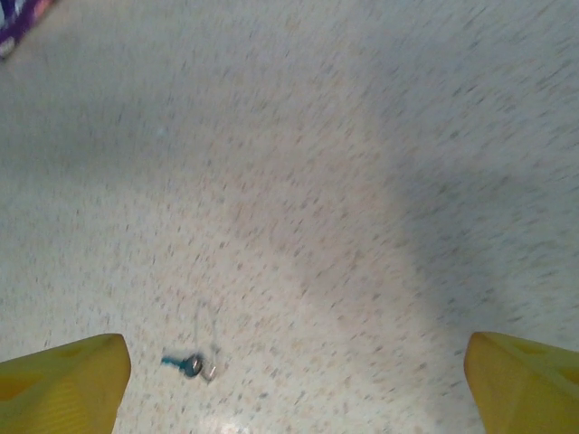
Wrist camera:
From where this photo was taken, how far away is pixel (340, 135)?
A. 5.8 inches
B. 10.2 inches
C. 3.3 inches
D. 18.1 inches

B

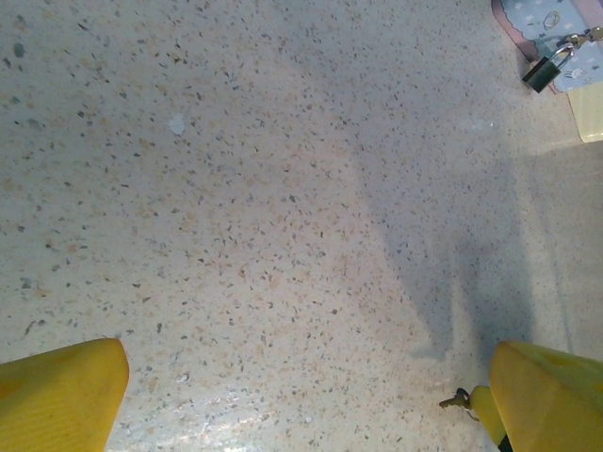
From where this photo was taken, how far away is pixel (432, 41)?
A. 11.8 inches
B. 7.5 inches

A

